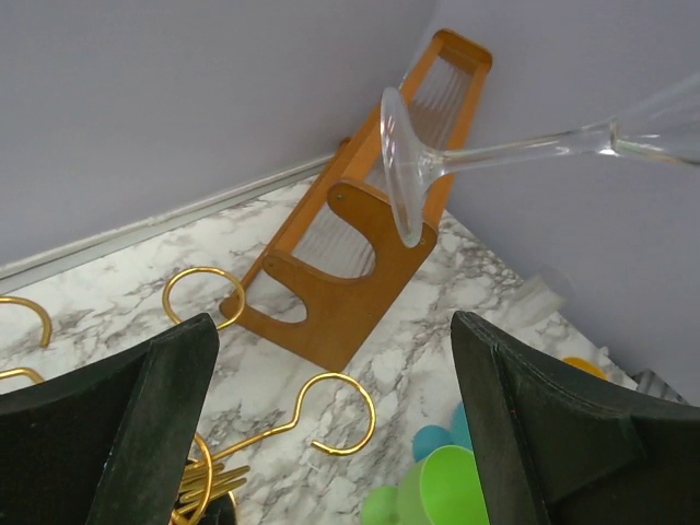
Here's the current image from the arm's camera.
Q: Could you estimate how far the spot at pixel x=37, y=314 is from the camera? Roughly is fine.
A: 52 cm.
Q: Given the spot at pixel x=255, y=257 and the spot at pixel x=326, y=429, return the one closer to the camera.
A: The spot at pixel x=326, y=429.
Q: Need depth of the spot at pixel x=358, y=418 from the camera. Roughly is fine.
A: 58 cm.
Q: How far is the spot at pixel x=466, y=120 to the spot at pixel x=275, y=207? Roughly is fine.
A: 36 cm.
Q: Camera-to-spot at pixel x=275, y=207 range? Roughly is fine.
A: 76 cm.
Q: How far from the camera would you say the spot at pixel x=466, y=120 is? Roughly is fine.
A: 56 cm.
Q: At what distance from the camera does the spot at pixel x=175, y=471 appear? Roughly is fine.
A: 11 cm.
